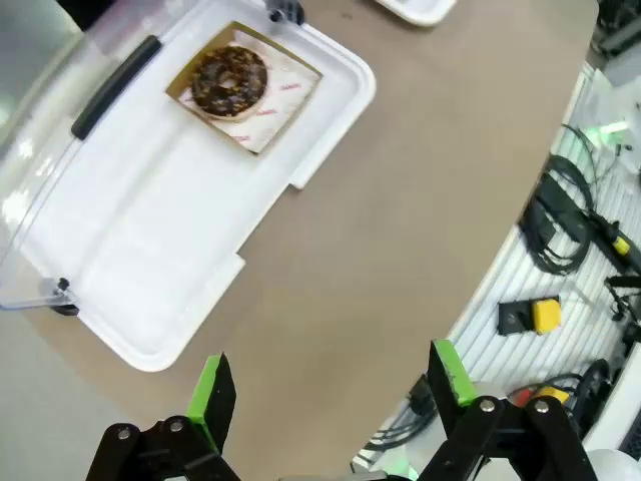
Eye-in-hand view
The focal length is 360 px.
the surface at (148, 223) z-depth: 39.4 cm.
the surface at (70, 139) observed depth: 21.3 cm.
sensor-to-surface at (258, 255) distance: 40.9 cm.
line length the surface at (148, 223) to the surface at (212, 229): 8.0 cm.
distance from camera to the surface at (343, 260): 41.9 cm.
closer one (the surface at (212, 229), the surface at (629, 185)): The surface at (212, 229).
